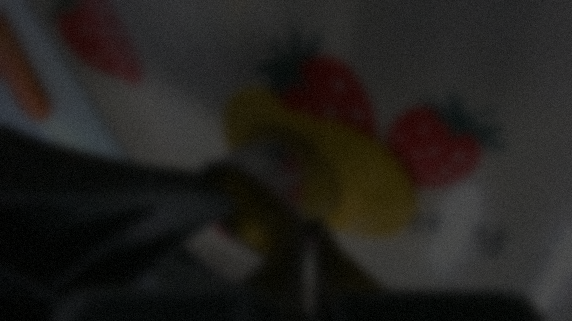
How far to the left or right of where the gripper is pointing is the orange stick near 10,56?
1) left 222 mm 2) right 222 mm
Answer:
1
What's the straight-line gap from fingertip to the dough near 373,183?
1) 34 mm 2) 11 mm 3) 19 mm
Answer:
1
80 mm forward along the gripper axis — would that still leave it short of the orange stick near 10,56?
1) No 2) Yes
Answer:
2
